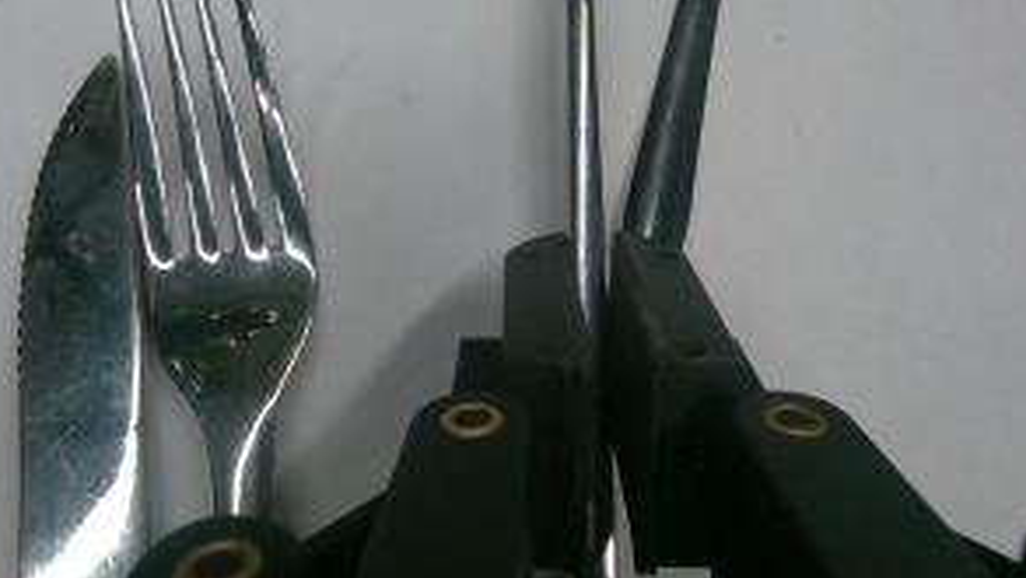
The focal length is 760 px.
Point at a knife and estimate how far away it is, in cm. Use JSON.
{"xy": [78, 317], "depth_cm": 10.3}
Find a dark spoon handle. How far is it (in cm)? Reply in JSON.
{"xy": [681, 92], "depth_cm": 13.5}
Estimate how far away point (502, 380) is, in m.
0.079
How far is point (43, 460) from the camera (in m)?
0.095
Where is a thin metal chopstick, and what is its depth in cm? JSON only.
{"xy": [583, 54], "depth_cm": 13.6}
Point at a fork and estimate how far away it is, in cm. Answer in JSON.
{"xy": [215, 211], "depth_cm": 11.4}
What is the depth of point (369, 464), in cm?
10.5
